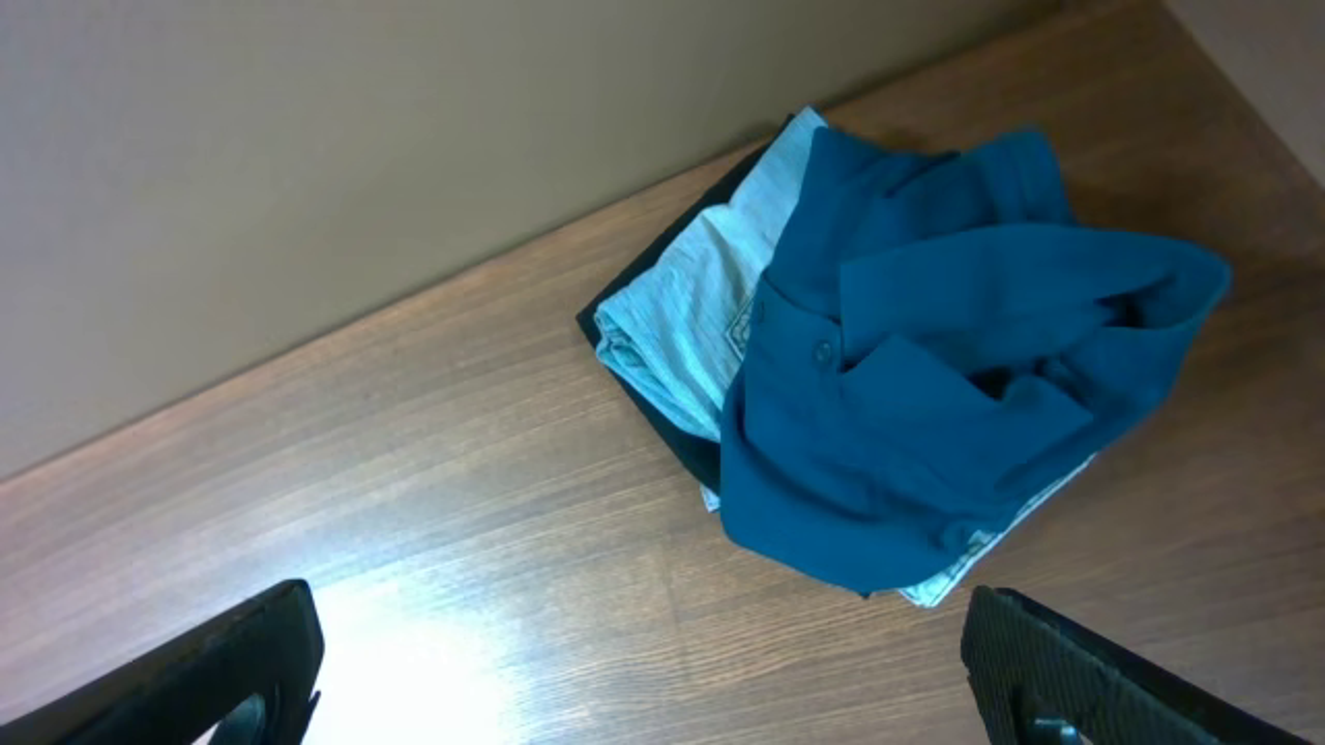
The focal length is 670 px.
Find the true width of the blue fabric @ (974, 328).
A: 143 cm
B: 74 cm
C: 39 cm
D: 20 cm
D: 20 cm
depth of the blue fabric @ (974, 328)
A: 16 cm
B: 32 cm
B: 32 cm
